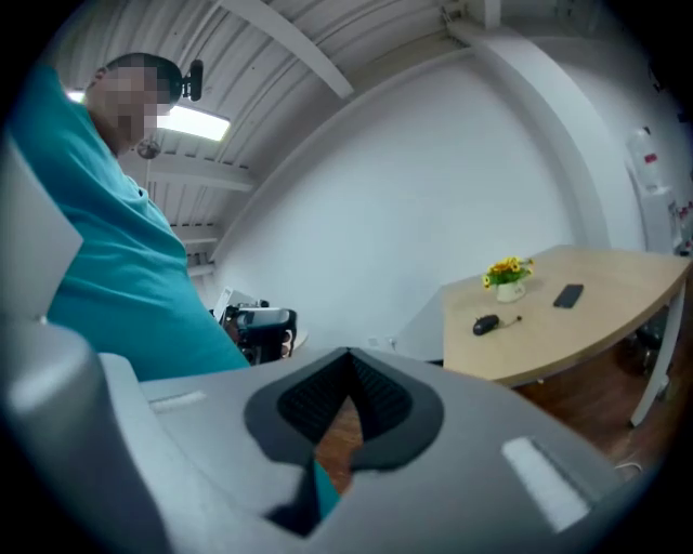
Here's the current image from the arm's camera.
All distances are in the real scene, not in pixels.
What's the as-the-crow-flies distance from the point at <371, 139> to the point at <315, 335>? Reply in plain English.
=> Measured in 3D, the distance from the point at <371, 139> to the point at <315, 335> is 7 ft.
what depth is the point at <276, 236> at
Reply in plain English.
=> The point at <276, 236> sits 7 ft from the camera.
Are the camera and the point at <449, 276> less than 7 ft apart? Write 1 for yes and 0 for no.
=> 1
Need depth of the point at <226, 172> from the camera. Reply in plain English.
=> Looking through the camera, the point at <226, 172> is about 5 ft away.
